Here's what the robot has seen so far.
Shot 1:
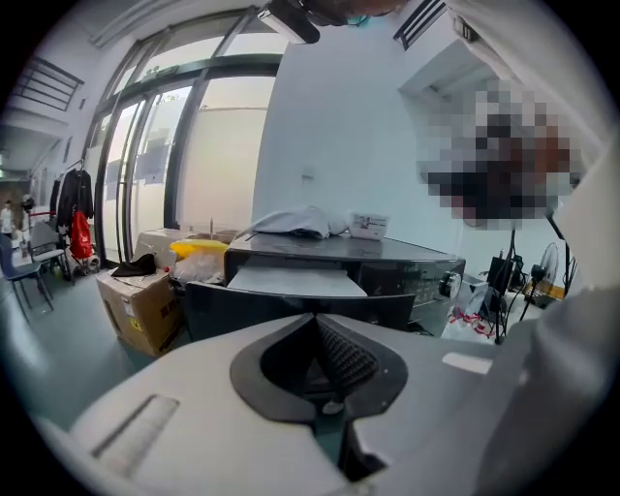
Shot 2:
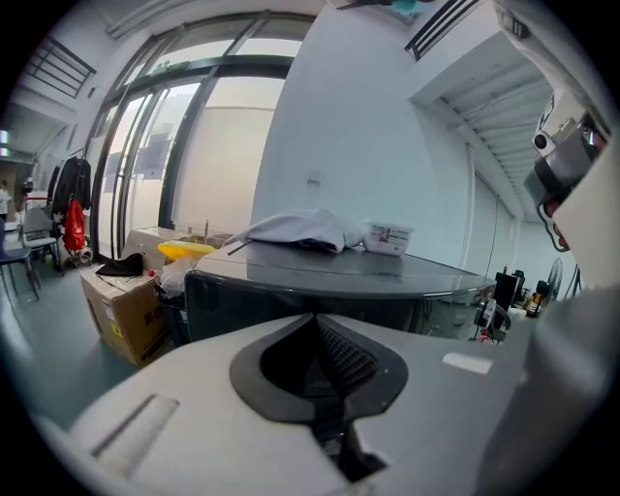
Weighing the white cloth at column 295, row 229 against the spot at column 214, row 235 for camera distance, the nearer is the white cloth at column 295, row 229.
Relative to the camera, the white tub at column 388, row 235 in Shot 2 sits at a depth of 40.0 centimeters.
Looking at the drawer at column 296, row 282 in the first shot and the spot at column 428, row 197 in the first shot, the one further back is the spot at column 428, row 197 in the first shot.
